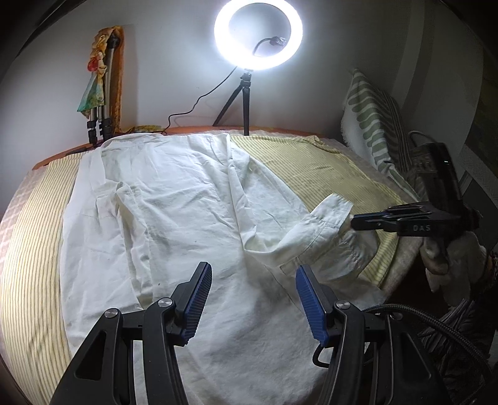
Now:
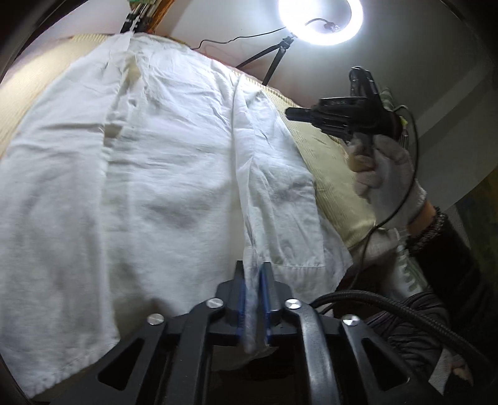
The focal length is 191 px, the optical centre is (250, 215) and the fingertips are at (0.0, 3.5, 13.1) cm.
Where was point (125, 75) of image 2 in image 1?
[120, 219]
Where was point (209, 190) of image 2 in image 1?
[246, 315]
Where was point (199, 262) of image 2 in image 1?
[259, 370]
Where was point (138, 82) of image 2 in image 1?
[135, 225]
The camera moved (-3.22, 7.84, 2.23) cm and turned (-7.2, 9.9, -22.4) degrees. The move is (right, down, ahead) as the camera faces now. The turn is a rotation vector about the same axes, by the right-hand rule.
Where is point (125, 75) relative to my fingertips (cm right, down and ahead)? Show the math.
Same point in image 1: (120, 219)
Lens distortion: too large to triangulate
Depth by eye ≈ 14.1 cm
Right of the camera ≈ -14.7 cm
Down from the camera ≈ -16.3 cm
From the fingertips = (right, down, depth) − fingertips = (-14.7, -16.3, 14.1) − (0.0, 3.5, 13.1) = (-14.7, -19.8, 1.0) cm
Would closing now pinch that exact spot? no
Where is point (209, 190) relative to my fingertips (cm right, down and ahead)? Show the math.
Same point in image 1: (246, 315)
Lens distortion: too large to triangulate
Depth by eye ≈ 14.4 cm
Right of the camera = (x − centre x) × depth ÷ focal length = (209 − 250) × 14.4 ÷ 191 = -3.1 cm
Down from the camera = (y − centre y) × depth ÷ focal length = (190 − 215) × 14.4 ÷ 191 = -1.9 cm
From the fingertips = (right, down, depth) − fingertips = (-3.1, -1.9, 14.4) − (0.0, 3.5, 13.1) = (-3.1, -5.4, 1.3) cm
Would closing now pinch that exact spot? no
